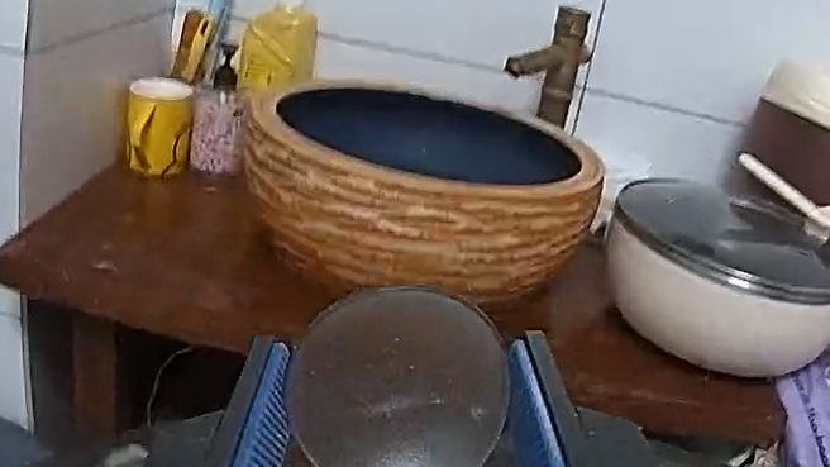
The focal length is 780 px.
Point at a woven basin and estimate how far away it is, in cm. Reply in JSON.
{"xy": [373, 185], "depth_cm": 66.7}
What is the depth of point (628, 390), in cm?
67.0
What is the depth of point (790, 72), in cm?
89.7
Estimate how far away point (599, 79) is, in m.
1.058
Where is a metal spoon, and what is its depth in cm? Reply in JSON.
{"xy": [421, 408], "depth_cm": 11.4}
